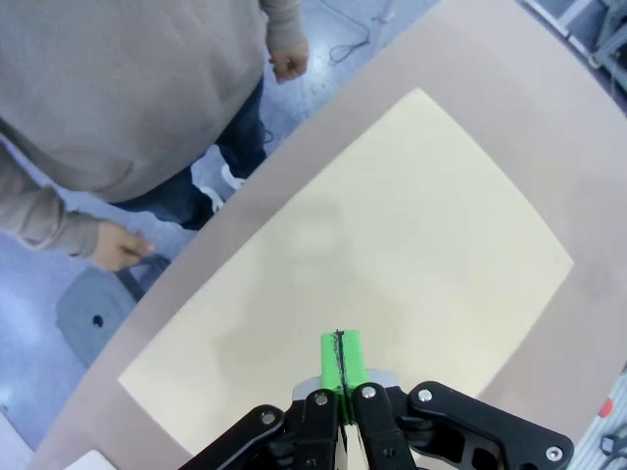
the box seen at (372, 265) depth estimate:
0.251 m
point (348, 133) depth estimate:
0.385 m
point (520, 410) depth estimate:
0.366 m
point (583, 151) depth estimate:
0.409 m
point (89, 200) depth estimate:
1.293 m
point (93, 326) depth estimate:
0.820 m
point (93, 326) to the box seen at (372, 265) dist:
0.885 m
